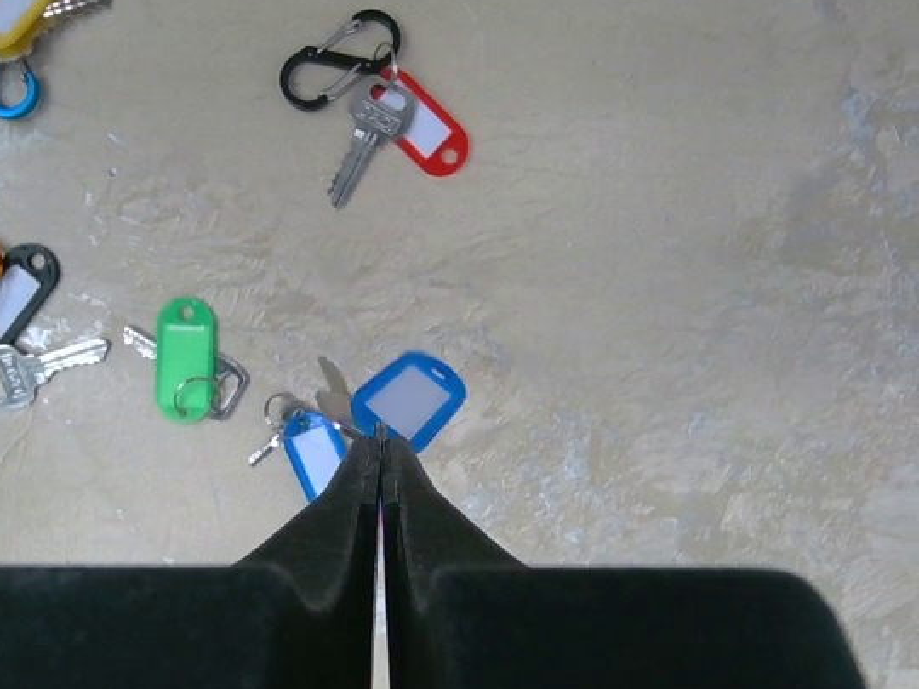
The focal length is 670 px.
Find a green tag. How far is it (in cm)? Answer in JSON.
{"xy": [189, 359], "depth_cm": 26.0}
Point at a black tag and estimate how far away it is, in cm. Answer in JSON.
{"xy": [22, 291], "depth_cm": 26.0}
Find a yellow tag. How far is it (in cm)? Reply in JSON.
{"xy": [14, 0], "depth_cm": 24.8}
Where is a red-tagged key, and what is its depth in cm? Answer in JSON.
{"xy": [409, 125], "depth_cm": 26.0}
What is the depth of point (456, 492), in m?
0.270
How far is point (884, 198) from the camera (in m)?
0.271
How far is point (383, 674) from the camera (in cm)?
8.8
